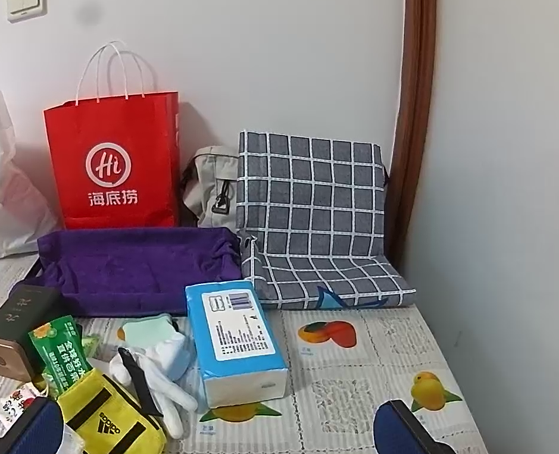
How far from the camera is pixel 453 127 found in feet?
2.145

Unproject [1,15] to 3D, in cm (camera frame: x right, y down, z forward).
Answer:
(-54.3, -49.5, 51.8)

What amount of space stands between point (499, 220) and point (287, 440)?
477mm

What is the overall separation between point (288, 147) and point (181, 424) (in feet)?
1.551

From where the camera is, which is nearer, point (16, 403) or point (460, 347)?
point (16, 403)

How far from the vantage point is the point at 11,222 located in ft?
1.766

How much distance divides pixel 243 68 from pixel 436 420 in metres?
0.684

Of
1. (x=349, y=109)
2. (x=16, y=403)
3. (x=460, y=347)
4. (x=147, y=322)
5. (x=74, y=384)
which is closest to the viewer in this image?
(x=74, y=384)

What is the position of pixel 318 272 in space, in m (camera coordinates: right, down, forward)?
(0.063, 0.072, 0.594)

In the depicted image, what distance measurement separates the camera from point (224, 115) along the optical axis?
0.728m

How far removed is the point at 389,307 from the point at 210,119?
0.494m

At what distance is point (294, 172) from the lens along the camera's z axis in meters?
0.629

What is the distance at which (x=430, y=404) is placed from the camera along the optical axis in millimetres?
389

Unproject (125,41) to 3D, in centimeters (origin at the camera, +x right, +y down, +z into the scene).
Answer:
(-28.2, -38.6, 62.1)

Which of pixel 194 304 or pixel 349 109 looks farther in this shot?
pixel 349 109

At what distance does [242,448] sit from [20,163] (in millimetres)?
741

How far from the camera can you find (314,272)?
0.592 meters

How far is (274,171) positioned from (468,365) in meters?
0.491

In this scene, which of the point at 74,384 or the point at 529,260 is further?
the point at 529,260

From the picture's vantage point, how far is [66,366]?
309mm

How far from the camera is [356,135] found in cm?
79.5

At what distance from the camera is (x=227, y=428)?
334 millimetres

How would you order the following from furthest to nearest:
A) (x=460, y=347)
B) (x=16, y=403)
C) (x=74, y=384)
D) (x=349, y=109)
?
1. (x=349, y=109)
2. (x=460, y=347)
3. (x=16, y=403)
4. (x=74, y=384)
